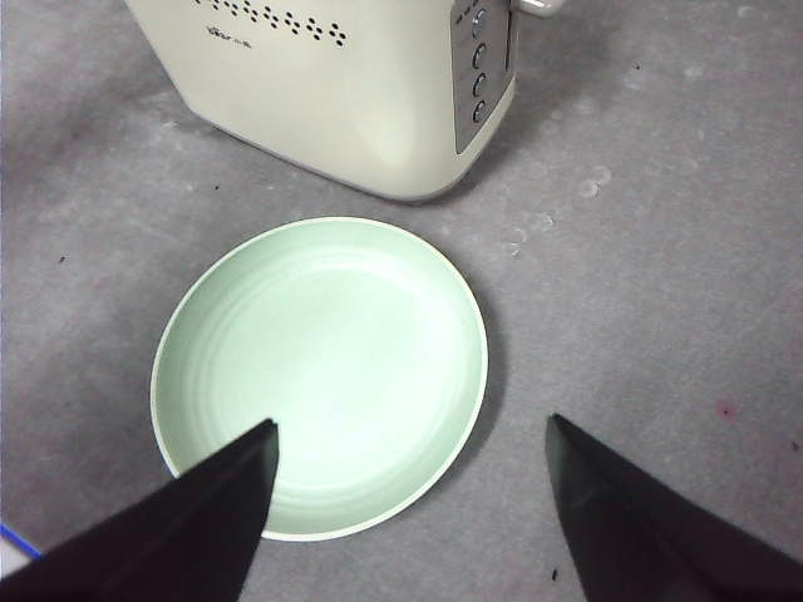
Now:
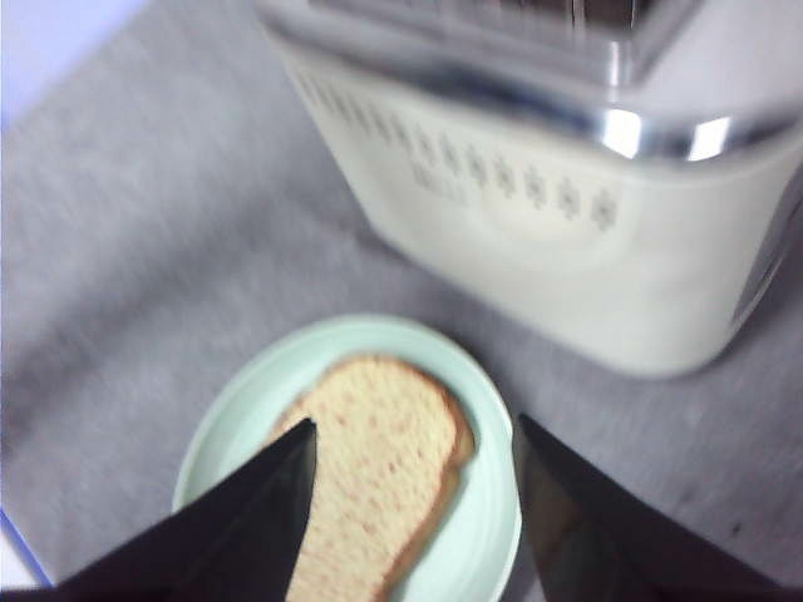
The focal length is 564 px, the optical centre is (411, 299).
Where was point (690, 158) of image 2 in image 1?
out of view
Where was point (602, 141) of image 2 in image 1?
out of view
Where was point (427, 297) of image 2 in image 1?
[242, 165]
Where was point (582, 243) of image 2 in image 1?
[333, 64]
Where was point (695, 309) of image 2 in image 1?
[424, 123]
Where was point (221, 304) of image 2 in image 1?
[44, 184]
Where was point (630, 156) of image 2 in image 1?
out of view
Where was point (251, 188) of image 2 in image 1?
[70, 83]
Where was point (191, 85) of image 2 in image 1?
out of view
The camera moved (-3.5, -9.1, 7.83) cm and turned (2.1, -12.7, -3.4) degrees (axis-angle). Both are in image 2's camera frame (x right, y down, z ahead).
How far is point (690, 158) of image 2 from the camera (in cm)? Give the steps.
In image 1: out of view, so can't triangulate
Depth: about 17.0 cm
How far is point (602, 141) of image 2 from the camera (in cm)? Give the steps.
In image 1: out of view, so can't triangulate
Depth: about 17.8 cm
